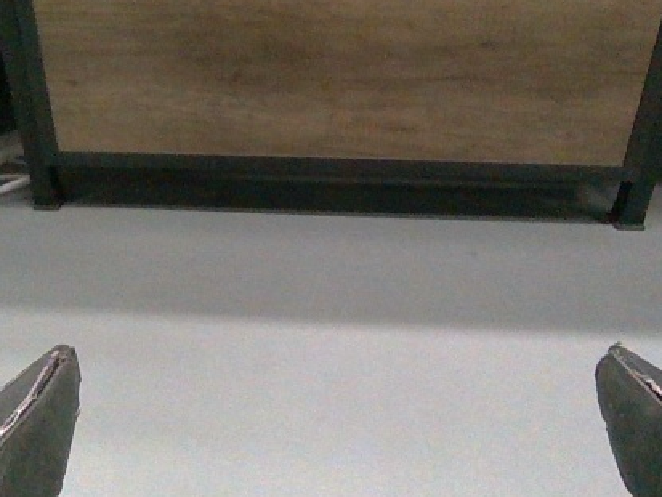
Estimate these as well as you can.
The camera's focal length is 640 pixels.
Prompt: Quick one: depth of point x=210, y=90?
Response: 1026 mm.

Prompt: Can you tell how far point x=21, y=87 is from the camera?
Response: 1033 mm.

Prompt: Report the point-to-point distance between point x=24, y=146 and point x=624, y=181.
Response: 1059 mm.

